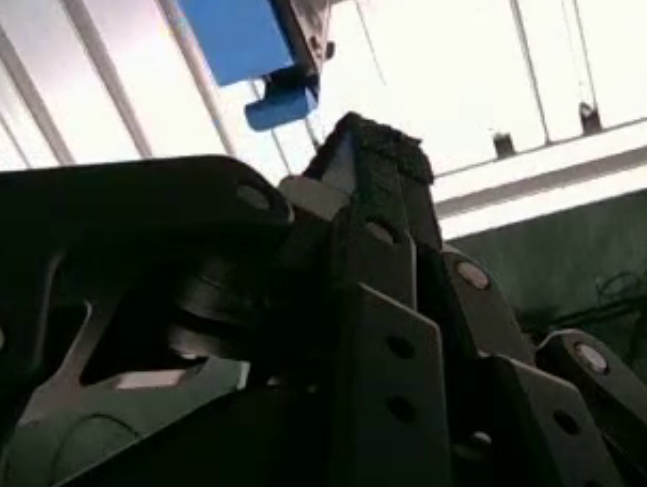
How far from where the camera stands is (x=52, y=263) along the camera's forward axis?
0.085m

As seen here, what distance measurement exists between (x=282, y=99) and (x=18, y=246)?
0.129m

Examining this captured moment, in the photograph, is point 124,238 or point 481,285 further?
point 481,285

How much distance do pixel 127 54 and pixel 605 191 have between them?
230 mm

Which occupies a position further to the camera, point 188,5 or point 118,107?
point 118,107

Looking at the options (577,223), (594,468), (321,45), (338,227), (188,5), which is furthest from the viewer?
(577,223)

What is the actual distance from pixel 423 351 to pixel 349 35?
28.9cm

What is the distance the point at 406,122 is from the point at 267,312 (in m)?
0.288

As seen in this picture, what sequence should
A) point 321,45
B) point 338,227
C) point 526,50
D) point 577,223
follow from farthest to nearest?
1. point 577,223
2. point 526,50
3. point 321,45
4. point 338,227

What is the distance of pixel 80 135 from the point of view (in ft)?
1.310

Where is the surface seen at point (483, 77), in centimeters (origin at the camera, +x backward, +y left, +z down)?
(-37.5, -7.1, -7.4)

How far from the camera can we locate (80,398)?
0.098m

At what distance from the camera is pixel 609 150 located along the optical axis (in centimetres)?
39.0

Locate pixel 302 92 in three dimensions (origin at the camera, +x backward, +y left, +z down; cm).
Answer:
(-20.5, 0.5, -3.7)

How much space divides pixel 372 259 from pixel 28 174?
46 millimetres

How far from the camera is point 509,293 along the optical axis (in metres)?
1.459

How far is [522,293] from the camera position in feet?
4.780

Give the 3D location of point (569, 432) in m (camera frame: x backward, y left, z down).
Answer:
(-0.096, -0.028, 0.021)

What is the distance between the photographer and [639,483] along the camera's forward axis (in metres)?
0.104

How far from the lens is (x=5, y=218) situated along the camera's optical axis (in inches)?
3.40

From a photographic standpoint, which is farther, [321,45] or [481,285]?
[321,45]

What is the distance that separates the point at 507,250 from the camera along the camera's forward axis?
141.2 cm

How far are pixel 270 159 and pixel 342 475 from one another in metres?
0.336
